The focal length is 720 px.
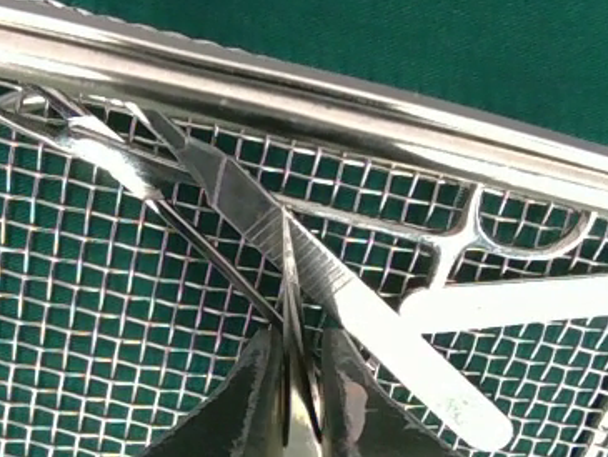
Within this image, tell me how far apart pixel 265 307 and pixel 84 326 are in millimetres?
38

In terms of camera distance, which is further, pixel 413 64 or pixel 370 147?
pixel 413 64

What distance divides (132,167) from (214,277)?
2.9 centimetres

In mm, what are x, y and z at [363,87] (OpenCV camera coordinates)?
(6, -14, 73)

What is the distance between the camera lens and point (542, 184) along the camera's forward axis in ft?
0.253

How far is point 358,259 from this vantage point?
0.149 m

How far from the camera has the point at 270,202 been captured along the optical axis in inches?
5.41

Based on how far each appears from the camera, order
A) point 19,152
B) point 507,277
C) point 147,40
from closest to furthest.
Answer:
point 147,40
point 19,152
point 507,277

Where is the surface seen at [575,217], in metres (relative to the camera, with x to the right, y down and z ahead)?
(0.057, -0.002, 0.151)

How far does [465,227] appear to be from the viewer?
14.6 centimetres

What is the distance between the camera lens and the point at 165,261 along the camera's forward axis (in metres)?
0.146

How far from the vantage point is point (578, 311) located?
15.7 centimetres

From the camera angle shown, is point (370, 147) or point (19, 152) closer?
point (370, 147)

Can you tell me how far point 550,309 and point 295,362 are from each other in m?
0.057

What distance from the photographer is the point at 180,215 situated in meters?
0.140

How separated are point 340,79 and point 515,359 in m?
0.111

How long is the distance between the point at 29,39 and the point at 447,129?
4.1 cm

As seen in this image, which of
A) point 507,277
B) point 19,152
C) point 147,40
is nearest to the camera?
point 147,40

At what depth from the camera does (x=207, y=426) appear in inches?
3.63

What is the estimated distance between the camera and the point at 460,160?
0.075m

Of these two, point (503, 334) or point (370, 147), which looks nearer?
point (370, 147)

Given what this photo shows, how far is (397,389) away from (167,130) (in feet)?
0.256

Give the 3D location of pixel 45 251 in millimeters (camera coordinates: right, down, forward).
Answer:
(-51, 5, 142)
